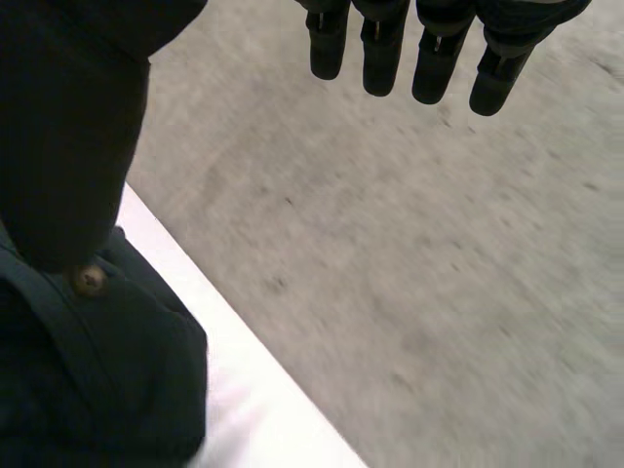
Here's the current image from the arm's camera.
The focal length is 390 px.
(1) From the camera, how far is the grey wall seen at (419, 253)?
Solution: ~50.3 cm.
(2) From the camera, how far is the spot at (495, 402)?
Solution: ~46.8 cm.
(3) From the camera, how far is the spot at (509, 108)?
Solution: ~49.0 cm.
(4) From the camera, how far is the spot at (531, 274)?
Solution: ~46.9 cm.
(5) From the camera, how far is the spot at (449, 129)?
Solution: ~50.5 cm.
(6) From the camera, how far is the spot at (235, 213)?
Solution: ~57.0 cm.
